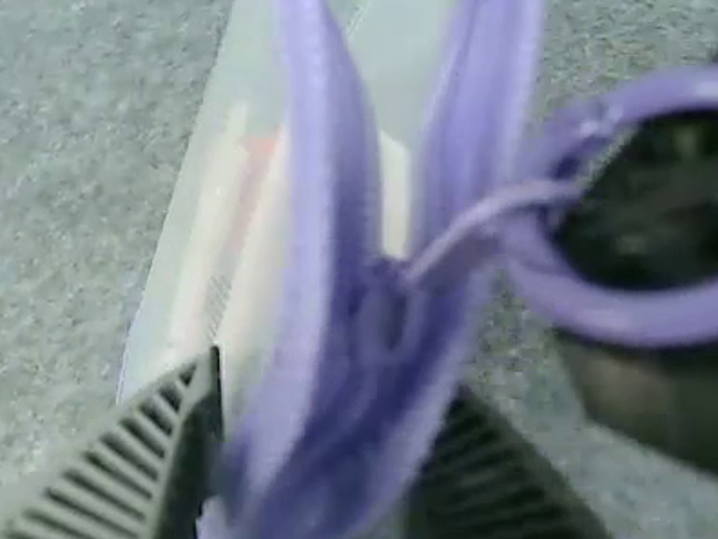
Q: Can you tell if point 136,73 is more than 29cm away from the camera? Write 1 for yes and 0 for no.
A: 1
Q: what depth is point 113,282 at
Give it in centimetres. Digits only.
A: 31.6
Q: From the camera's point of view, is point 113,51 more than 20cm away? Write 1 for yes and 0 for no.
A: 1
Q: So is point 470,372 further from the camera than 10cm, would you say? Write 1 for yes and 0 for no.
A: 1
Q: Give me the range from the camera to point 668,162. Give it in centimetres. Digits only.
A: 7.6
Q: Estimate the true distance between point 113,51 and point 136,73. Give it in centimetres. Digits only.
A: 2.4
